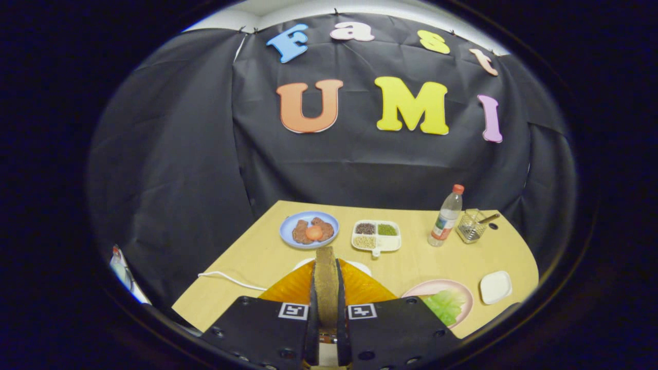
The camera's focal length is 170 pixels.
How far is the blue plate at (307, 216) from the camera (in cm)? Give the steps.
Actual size ≈ 20.6 cm
Edges: (279, 230), (339, 230)
Size in pixels = 339 − 279 = 60 px
Depth = focal length × actual size ÷ size in pixels = 170 × 20.6 ÷ 60 = 58.4 cm
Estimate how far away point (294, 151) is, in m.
0.775
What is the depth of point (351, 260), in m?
0.432
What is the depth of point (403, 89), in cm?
58.1
